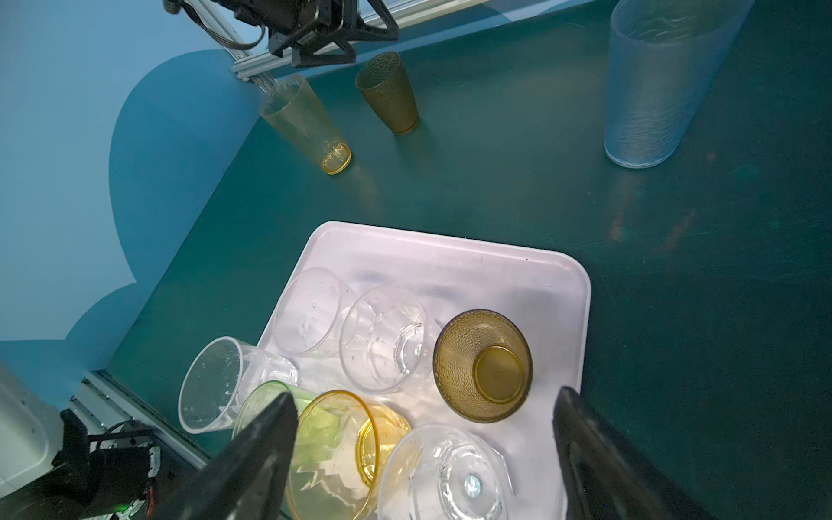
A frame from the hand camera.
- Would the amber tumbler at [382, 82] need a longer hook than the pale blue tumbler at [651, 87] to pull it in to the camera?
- yes
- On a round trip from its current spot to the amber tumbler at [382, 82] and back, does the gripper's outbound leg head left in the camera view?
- yes
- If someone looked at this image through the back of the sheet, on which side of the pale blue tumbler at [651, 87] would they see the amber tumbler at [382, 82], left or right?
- right
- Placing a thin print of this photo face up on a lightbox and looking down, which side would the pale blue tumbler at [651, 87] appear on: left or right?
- right
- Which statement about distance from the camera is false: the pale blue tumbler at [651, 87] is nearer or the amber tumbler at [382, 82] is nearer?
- the amber tumbler is nearer
